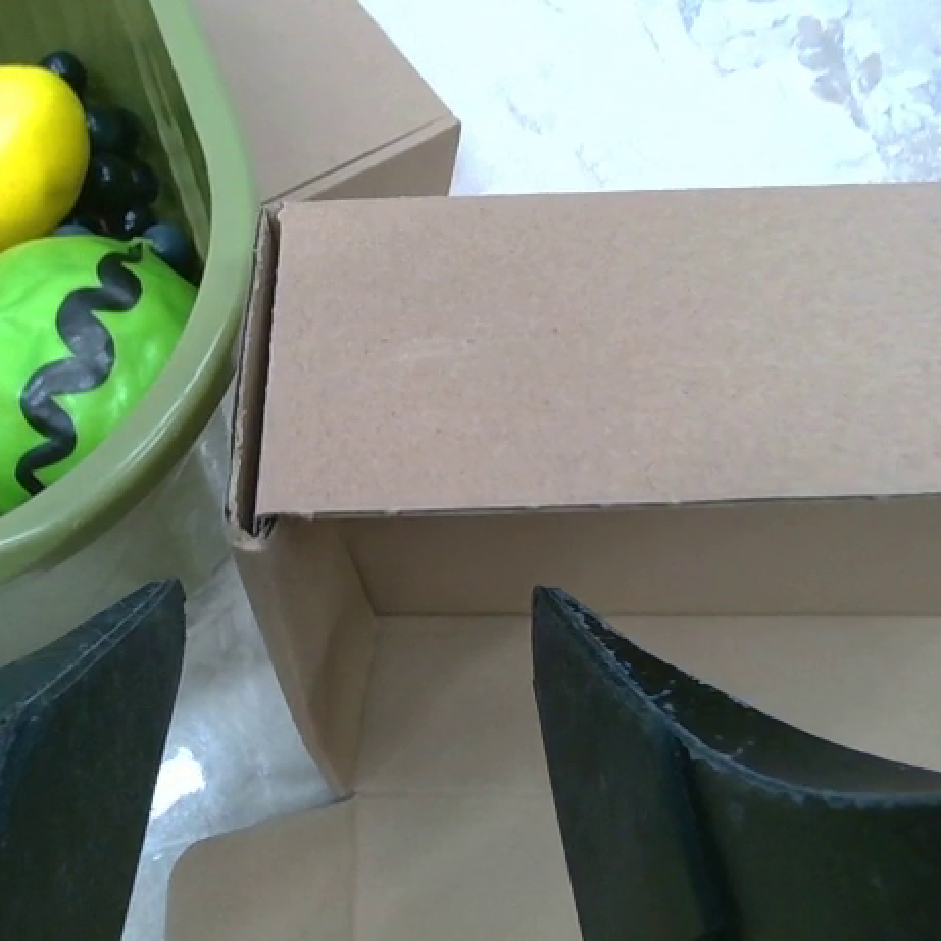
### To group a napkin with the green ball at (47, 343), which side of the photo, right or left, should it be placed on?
Left

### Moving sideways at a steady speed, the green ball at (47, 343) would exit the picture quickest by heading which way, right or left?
Left

